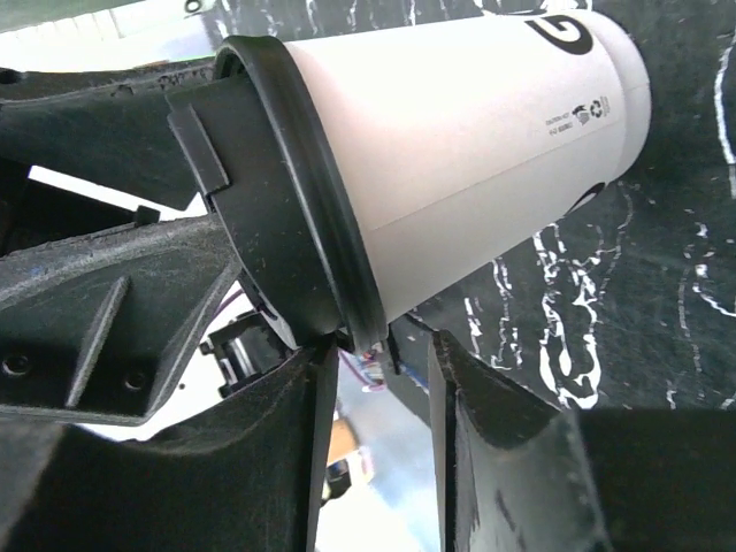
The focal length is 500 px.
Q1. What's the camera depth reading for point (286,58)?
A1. 0.103 meters

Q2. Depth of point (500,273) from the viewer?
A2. 0.259 meters

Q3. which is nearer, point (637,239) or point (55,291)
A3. point (55,291)

